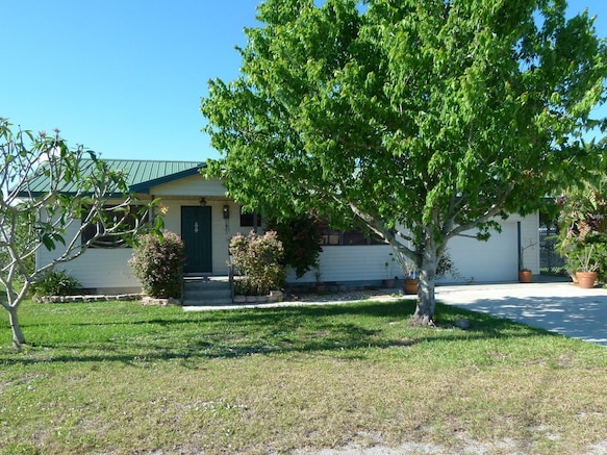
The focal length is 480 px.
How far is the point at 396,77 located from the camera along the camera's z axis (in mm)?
6927

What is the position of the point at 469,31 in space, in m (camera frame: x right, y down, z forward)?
(2.28, -2.70, 6.60)

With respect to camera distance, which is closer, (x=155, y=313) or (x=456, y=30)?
(x=456, y=30)

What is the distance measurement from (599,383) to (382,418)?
2.68 metres

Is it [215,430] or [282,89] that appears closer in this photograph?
[215,430]

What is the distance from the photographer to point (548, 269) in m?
18.3

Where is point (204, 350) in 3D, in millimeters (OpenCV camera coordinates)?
(-1398, 1738, 6788)

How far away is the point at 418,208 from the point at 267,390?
4.02 meters

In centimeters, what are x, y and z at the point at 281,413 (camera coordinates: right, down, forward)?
(-20, 169, 432)

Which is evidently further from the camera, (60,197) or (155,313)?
(155,313)

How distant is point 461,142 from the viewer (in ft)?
21.5

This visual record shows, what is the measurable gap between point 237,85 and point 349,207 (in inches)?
119

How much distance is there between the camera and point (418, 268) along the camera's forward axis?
8.80 metres

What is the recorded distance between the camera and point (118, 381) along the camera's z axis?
533 centimetres

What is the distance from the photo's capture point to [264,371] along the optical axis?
568cm

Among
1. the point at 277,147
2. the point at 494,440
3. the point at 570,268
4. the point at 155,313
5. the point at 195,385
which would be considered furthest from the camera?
the point at 570,268

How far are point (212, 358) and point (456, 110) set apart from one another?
4.53 metres

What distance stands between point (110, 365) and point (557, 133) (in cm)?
651

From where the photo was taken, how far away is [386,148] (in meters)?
6.89

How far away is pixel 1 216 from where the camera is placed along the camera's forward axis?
6723mm

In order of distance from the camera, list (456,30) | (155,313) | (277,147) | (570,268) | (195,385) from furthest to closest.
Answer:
(570,268)
(155,313)
(277,147)
(456,30)
(195,385)

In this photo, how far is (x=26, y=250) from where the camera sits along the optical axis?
308 inches

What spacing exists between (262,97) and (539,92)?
14.1 feet
